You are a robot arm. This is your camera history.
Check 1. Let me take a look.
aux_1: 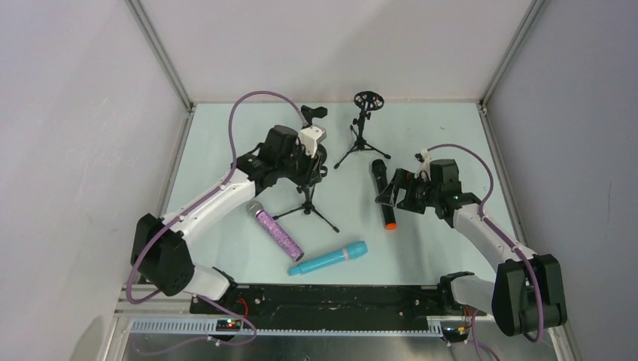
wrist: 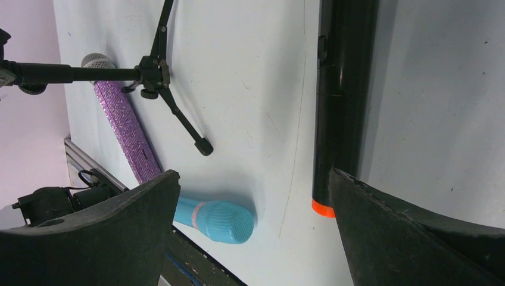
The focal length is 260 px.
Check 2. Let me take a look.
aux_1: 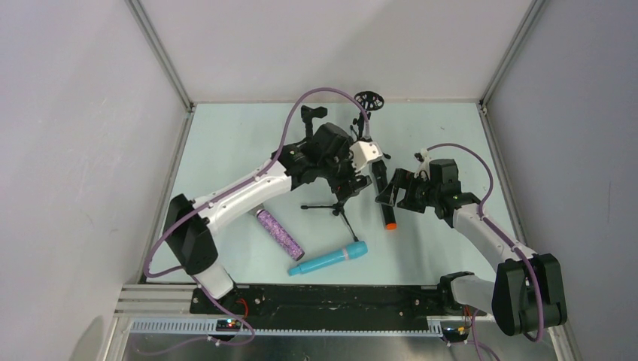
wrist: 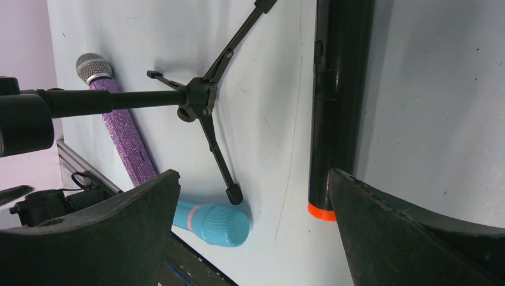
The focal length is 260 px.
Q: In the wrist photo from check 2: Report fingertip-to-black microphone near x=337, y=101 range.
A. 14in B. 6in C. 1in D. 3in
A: D.
